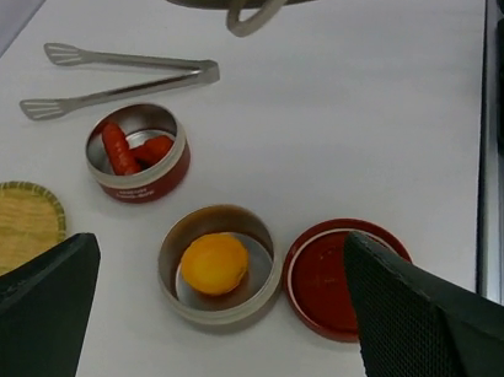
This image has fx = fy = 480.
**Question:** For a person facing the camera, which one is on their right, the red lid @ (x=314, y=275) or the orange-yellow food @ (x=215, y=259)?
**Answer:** The orange-yellow food.

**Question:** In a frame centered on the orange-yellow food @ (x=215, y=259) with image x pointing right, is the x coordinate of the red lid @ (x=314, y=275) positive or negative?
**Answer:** Positive.

